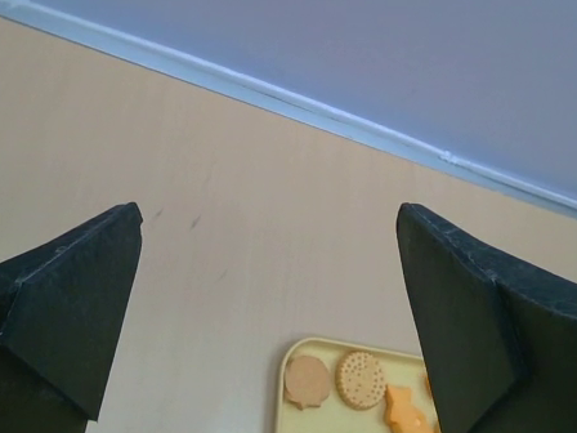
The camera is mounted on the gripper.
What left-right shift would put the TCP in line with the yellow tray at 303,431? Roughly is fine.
2 cm to the right
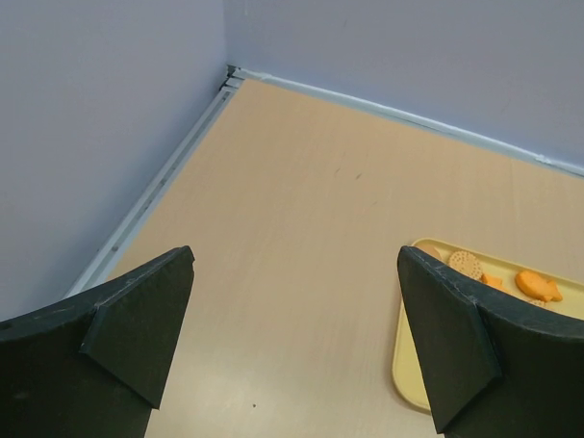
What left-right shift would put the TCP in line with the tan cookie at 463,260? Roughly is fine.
21 cm to the right
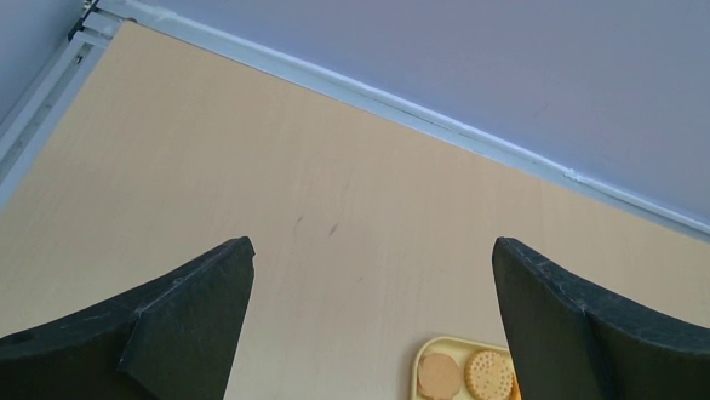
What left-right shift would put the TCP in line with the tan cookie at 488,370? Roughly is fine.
10 cm to the right
